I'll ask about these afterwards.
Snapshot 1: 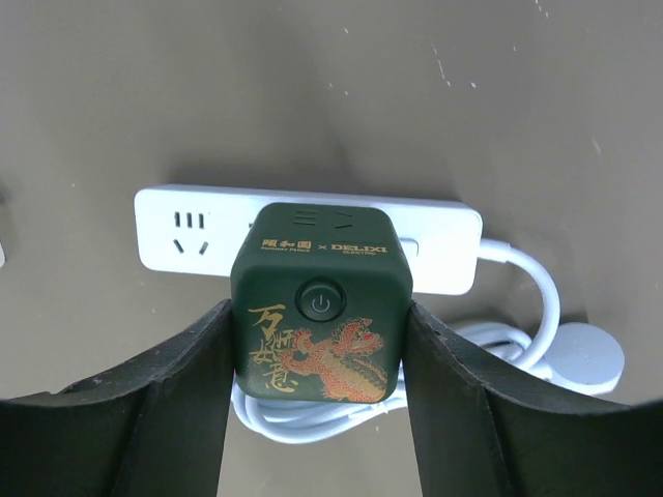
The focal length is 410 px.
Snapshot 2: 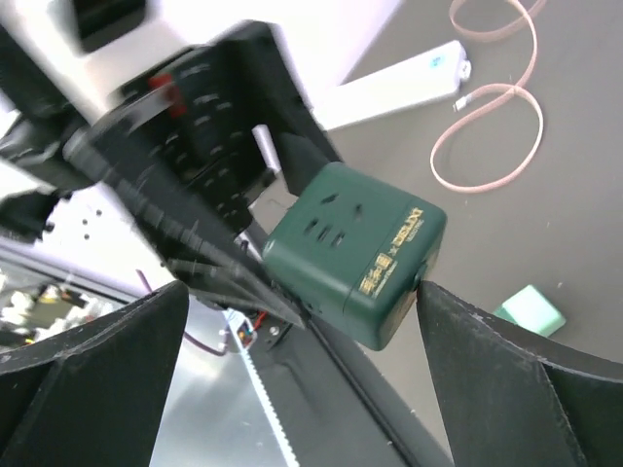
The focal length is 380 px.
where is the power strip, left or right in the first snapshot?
left

